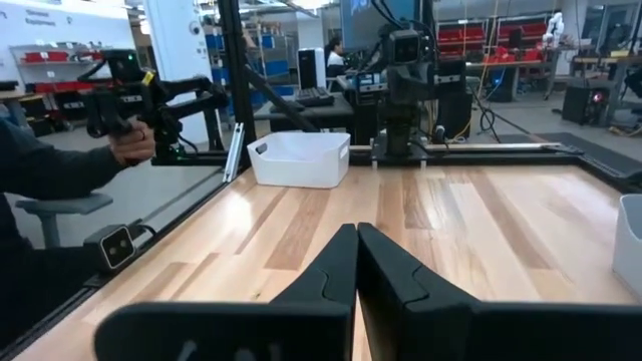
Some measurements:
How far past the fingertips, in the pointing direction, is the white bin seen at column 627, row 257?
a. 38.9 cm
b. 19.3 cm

b

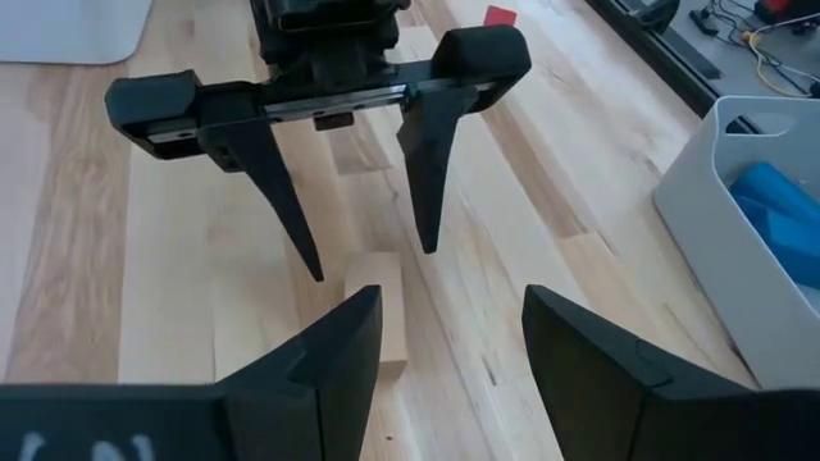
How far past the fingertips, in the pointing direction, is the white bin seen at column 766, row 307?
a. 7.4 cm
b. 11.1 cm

b

